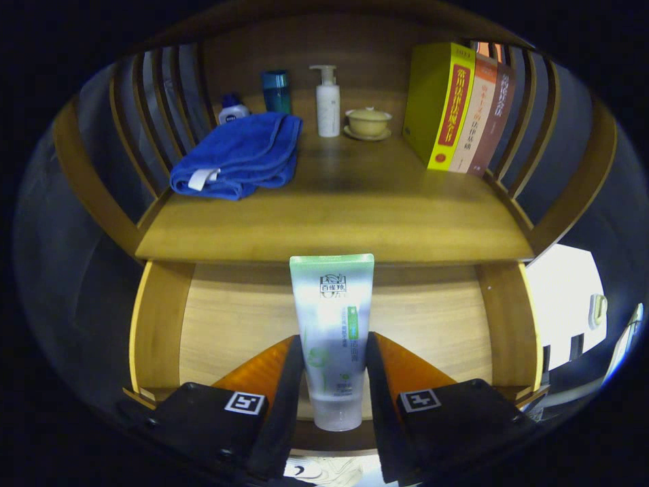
How far does the camera sit from the point at <249, 276>? I need it in mm. No need to be exact. Number only.

377

From this vantage point, how far off is the open drawer located at <234, 317>? I need it in mm. No need to be exact. Number only.

341

Estimate the distance between the camera and the countertop located at <336, 216>. I need it in mm. No need to be exact. Number only.

290

What's the straight distance from the point at <376, 251> over to the point at <376, 183>? I need it in mm. No need to be exact. Number only.

137

What's the camera's distance to the point at <376, 251>? I need it in mm. No need to be exact. Number only.

256

How far is it from the point at <283, 181> over to the green-capped cosmetic tube located at <332, 332>? I need it in mm. No need to be exact. Number only.

265

